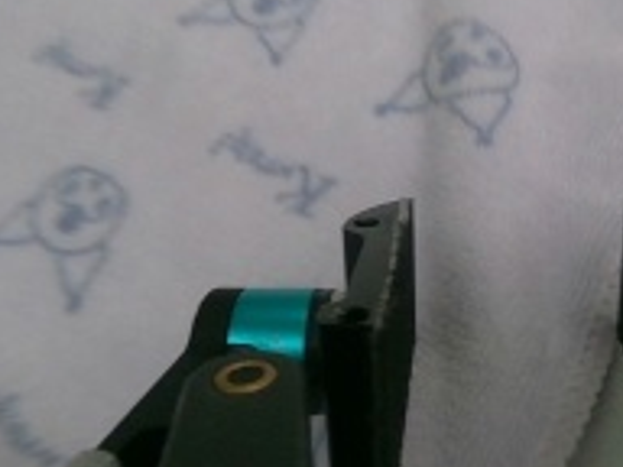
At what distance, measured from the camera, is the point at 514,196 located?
12.7cm

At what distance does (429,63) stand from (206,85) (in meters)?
0.056

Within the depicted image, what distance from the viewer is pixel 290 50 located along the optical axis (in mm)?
179

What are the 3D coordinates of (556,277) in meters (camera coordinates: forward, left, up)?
(0.113, -0.041, -0.007)

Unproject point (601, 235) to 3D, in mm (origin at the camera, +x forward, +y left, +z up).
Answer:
(114, -50, 0)

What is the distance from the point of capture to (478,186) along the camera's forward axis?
13.3cm

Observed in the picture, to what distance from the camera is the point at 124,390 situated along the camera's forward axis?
0.421 feet

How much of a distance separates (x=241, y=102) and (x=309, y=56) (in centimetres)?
2.0

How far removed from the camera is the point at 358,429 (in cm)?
7.4

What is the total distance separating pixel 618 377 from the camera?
9.7cm

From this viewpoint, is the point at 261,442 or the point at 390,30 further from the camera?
the point at 390,30

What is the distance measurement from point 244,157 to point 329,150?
0.020m

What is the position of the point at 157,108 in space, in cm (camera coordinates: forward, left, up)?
(18.3, 3.7, 3.1)

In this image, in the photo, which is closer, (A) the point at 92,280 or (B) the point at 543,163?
(B) the point at 543,163

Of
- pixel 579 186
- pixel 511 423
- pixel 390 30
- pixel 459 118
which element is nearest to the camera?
pixel 511 423

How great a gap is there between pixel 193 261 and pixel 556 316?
0.079 meters

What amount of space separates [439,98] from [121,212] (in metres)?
0.077

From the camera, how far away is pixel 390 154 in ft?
0.504

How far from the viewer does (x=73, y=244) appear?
0.171 m

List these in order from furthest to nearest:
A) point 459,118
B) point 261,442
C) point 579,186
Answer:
point 459,118, point 579,186, point 261,442

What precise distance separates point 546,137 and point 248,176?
69mm

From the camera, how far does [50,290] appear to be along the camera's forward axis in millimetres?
164

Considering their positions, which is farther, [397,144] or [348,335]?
[397,144]
